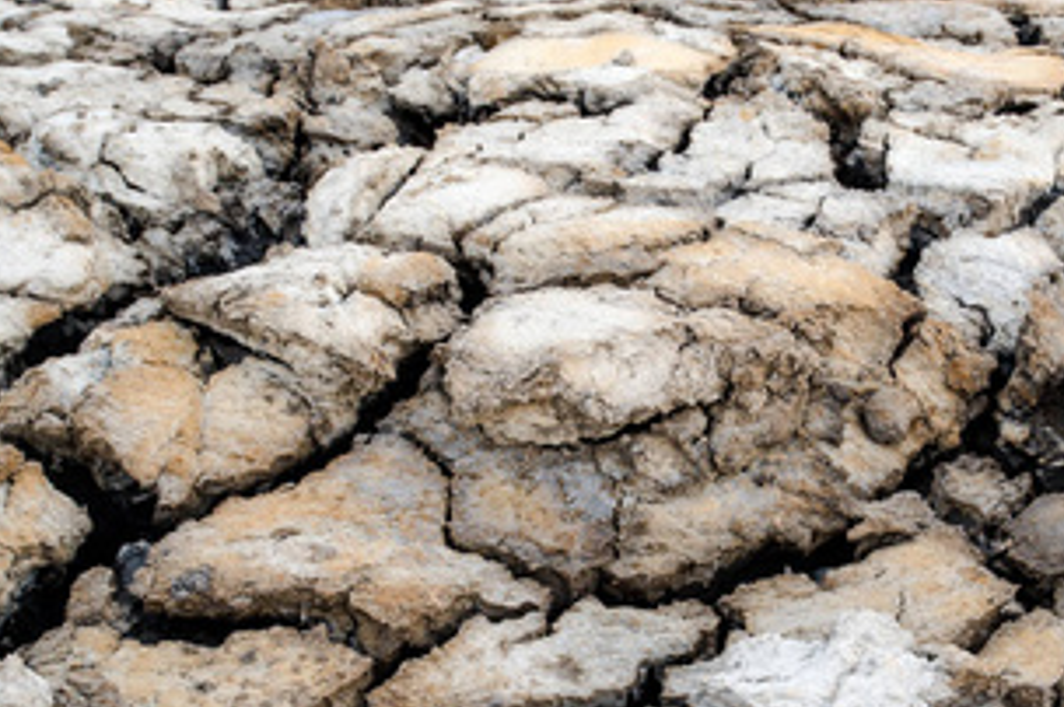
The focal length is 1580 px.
I need the length of the mud chunk at pixel (x=687, y=414). Give it in inches. Leave out the unit.
10
